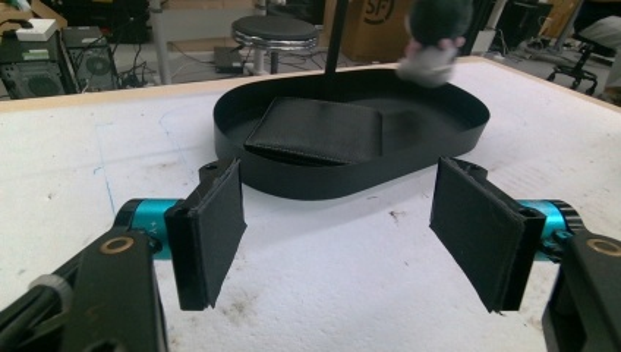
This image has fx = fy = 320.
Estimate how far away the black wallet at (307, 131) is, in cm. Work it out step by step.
Actual size ≈ 11.3 cm
Opposite edges: (256, 125), (381, 140)
Size in pixels = √((381 - 256)² + (140 - 125)²) = 126 px
Distance = focal length × actual size / size in pixels = 320 × 11.3 / 126 = 28.7 cm
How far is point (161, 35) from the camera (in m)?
1.565
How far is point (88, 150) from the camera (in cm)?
25.2
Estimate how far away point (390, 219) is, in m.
0.231
